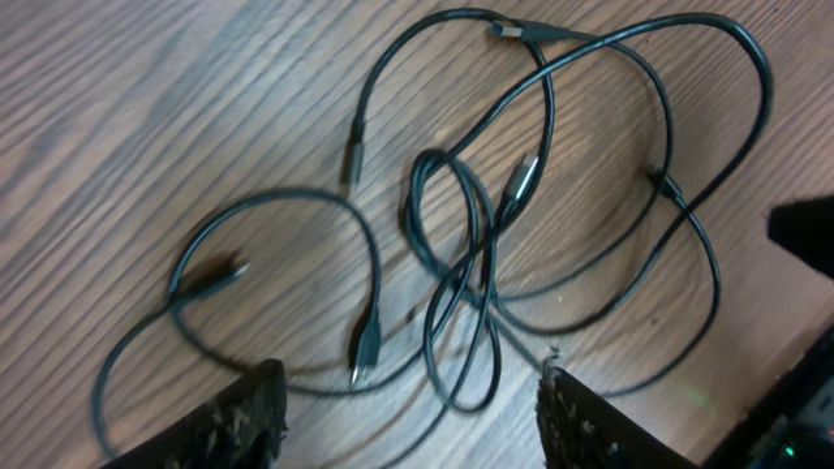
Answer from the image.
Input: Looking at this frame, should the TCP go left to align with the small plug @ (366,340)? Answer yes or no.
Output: yes
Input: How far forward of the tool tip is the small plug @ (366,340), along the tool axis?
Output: around 12.8 cm
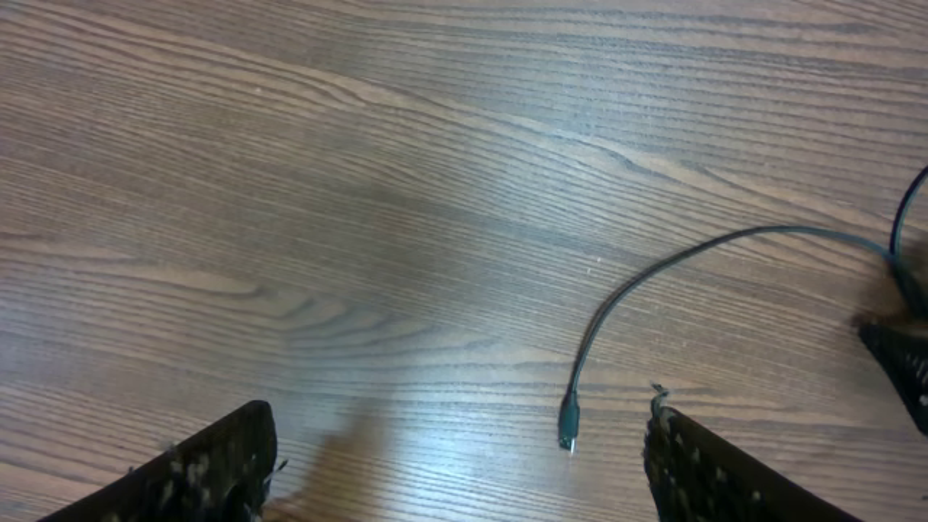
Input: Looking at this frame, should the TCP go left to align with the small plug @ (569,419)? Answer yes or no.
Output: no
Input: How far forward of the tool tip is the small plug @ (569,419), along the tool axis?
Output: around 21.3 cm
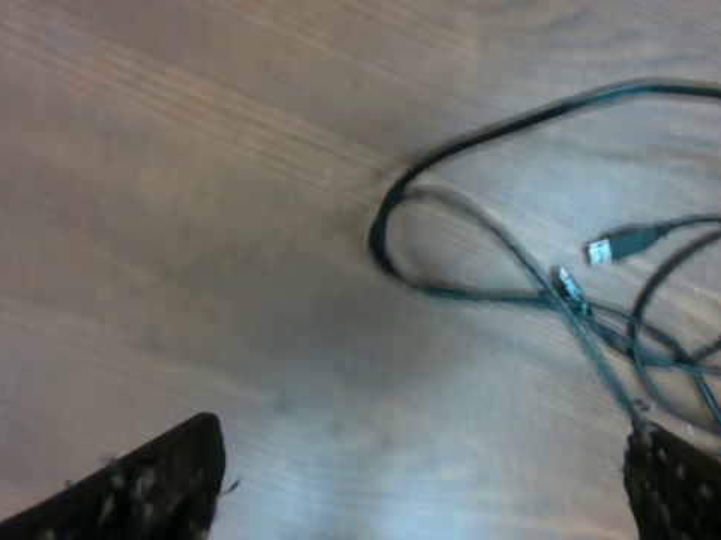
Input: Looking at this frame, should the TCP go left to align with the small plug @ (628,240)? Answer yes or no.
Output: no
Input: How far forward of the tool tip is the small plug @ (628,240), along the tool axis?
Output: around 20.2 cm
